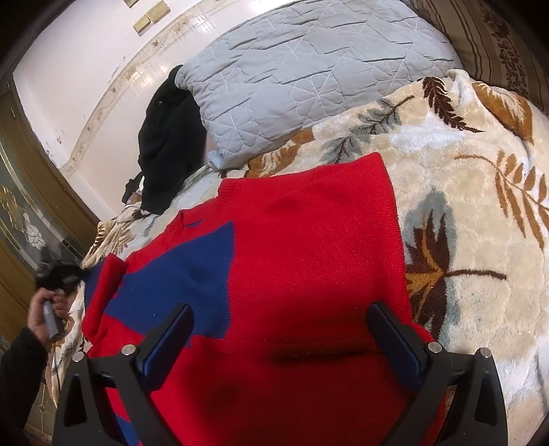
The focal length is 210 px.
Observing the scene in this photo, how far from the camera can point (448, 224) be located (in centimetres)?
10.5

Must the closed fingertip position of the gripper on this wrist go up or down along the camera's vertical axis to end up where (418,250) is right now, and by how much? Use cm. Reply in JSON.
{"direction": "up", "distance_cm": 3.1}

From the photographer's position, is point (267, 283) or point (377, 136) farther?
point (377, 136)

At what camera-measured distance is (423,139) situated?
144 mm

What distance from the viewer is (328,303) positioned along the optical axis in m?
0.112

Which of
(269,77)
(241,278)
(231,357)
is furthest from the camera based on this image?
(269,77)

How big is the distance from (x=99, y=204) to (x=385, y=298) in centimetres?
149.9

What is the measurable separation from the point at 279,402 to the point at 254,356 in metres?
0.035

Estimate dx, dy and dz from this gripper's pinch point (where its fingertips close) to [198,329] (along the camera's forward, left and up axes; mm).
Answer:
(10, 61, -29)

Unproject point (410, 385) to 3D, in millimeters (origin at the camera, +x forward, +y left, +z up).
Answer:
(56, -51, -56)

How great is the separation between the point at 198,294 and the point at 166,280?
2.33 inches

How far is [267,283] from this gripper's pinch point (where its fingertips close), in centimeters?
1.3

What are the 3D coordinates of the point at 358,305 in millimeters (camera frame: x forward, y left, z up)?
(107, -44, -35)

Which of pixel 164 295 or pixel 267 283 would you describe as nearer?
pixel 267 283

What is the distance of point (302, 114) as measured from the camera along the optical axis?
10.59 inches

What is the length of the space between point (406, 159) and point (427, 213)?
0.218 ft

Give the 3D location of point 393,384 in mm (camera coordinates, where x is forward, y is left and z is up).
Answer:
(72, -54, -68)

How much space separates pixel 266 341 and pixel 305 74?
34.5cm

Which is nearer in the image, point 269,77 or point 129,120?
point 269,77

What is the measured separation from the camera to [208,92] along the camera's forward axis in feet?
1.014

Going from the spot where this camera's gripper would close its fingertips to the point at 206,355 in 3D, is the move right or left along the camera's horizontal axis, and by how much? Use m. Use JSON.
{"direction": "left", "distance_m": 0.051}

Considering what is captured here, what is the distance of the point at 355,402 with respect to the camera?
7.3 centimetres

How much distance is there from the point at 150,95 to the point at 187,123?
467 millimetres

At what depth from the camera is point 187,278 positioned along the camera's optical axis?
17.8cm

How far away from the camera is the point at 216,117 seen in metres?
0.298

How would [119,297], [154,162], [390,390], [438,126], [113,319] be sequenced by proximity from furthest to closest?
1. [154,162]
2. [119,297]
3. [113,319]
4. [438,126]
5. [390,390]

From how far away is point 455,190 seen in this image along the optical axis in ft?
0.363
